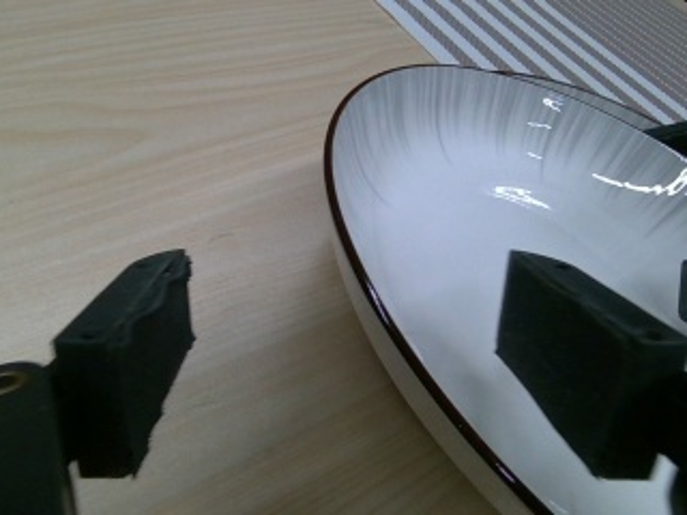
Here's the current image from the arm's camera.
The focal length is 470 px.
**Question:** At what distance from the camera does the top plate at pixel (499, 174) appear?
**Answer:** 7.8in.

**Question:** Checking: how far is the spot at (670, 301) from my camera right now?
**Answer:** 7.3in.

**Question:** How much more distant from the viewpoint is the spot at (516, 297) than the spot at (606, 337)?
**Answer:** 1.0in.

